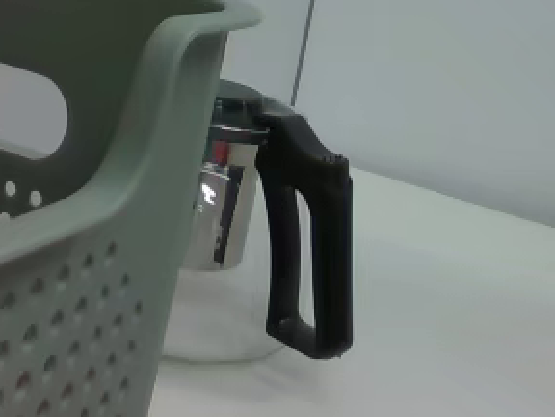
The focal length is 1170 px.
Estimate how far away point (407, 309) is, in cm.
65.6
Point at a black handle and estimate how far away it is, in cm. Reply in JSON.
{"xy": [293, 161], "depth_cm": 51.5}
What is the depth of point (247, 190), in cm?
54.4
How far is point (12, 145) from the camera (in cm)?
37.0
